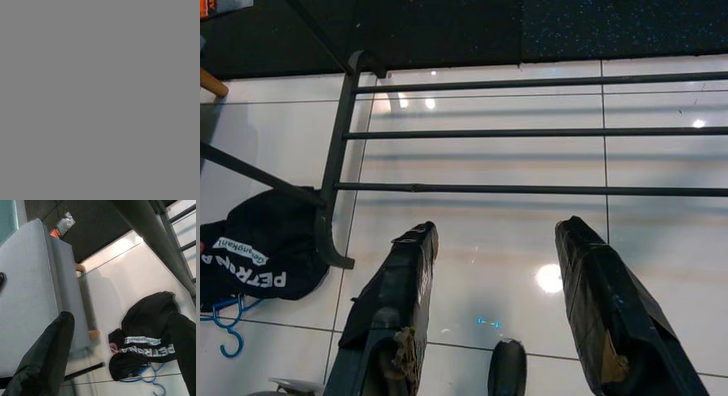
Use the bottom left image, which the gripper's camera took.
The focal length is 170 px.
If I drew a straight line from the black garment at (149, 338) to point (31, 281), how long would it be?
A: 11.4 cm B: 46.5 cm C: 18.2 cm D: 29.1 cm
B
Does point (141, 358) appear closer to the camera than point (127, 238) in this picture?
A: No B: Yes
B
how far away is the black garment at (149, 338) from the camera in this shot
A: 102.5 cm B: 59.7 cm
B
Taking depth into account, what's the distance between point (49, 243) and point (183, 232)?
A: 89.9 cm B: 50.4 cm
B
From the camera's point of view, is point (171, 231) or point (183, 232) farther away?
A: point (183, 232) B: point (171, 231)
A
